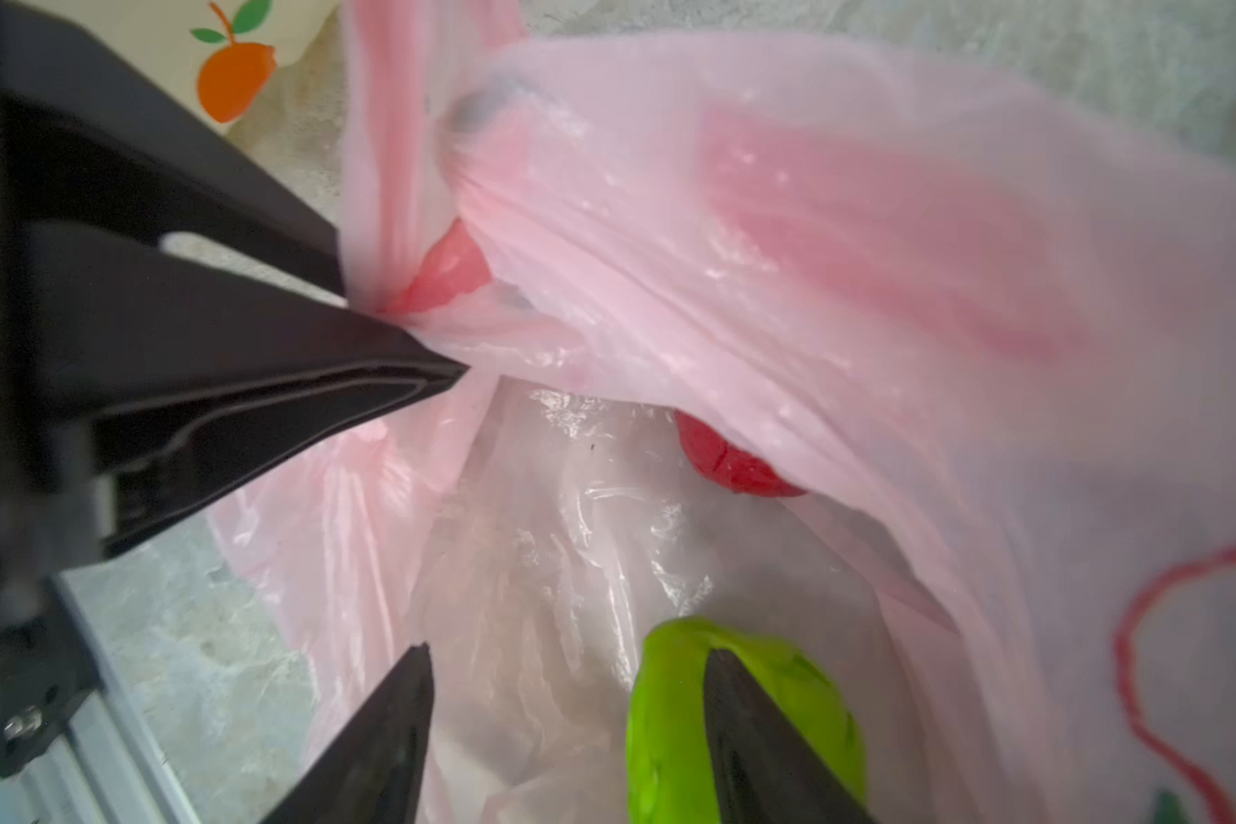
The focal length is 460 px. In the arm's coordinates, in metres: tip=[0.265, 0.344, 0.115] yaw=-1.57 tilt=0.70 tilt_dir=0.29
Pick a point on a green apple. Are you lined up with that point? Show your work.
Green apple: pixel (666, 704)
Where the gripper would land if lowered vertically: (637, 594)
Error right in the picture ~ 0.014 m
Error up in the picture ~ -0.024 m
Picture right, in the arm's axes = (cos(yaw), sin(yaw)) = (cos(-1.57), sin(-1.57)) = (0.001, -1.000)
Picture up, in the arm's axes = (-sin(yaw), cos(yaw)) = (1.000, 0.001)
Move = error right * picture right + error up * picture up = 0.014 * (0.001, -1.000) + (-0.024) * (1.000, 0.001) = (-0.024, -0.014) m
Target = tip + move = (0.265, 0.344) + (-0.024, -0.014) = (0.241, 0.330) m
Distance to move = sqrt((-0.024)**2 + (-0.014)**2) = 0.028 m
Lined up (within 0.02 m)? 0.028 >= 0.02, so no
